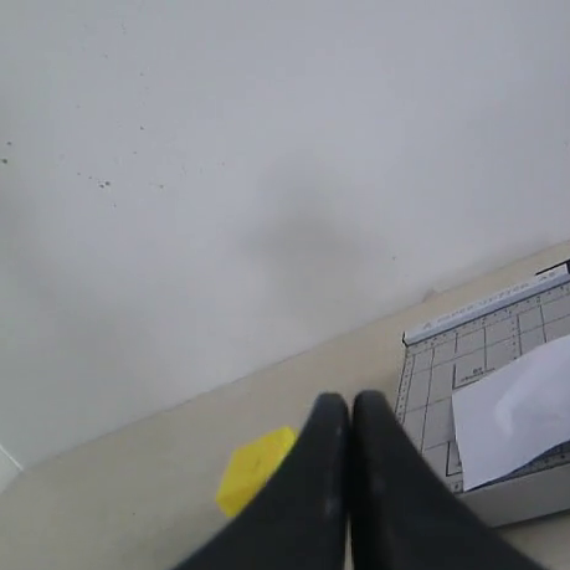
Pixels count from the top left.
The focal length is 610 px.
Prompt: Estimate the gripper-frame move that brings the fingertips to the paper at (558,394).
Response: Go 5.4 inches to the right, 5.7 inches down and 9.7 inches forward.

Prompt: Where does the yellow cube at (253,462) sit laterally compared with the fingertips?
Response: About 3.1 inches to the left, I think.

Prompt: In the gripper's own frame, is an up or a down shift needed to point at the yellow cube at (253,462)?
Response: Move down.

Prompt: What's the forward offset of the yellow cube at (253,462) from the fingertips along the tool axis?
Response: 12.8 inches more.

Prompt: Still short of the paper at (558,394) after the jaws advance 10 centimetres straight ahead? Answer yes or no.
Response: Yes

